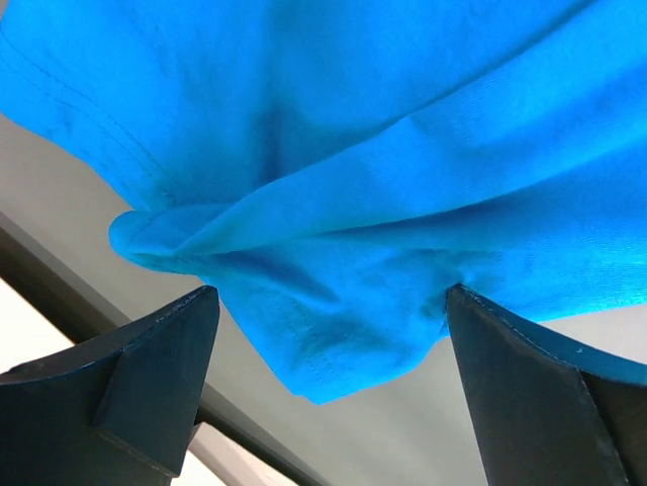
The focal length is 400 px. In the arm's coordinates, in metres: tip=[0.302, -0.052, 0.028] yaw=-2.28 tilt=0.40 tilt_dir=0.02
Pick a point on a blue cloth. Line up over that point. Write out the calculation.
Blue cloth: pixel (338, 161)
Where the gripper would land: (331, 294)
Offset right in the picture: about 0.004 m
Offset up in the picture: about 0.056 m
Picture right, in the arm's axes = (cos(yaw), sin(yaw)) = (cos(-2.28), sin(-2.28)) = (-0.651, -0.759)
Picture up, in the arm's axes = (-sin(yaw), cos(yaw)) = (0.759, -0.651)
Move = offset right * picture right + offset up * picture up = 0.004 * (-0.651, -0.759) + 0.056 * (0.759, -0.651) = (0.040, -0.039) m
Target = tip + move = (0.302, -0.052) + (0.040, -0.039) = (0.342, -0.091) m
Length of the move = sqrt(0.040^2 + (-0.039)^2) = 0.056 m
Lined up already (within 0.02 m)? 0.056 >= 0.02, so no
